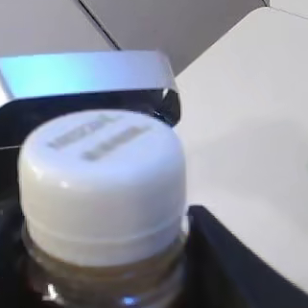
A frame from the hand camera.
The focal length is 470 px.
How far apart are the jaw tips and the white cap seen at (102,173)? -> Approximately 3.6 cm.
